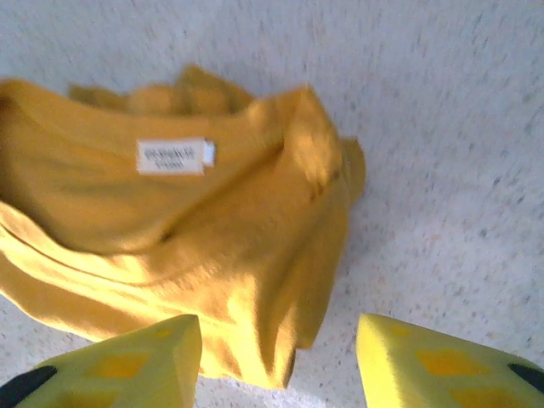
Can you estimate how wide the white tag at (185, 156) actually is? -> 1.7 centimetres.
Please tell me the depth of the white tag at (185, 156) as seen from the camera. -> 16.2 centimetres.
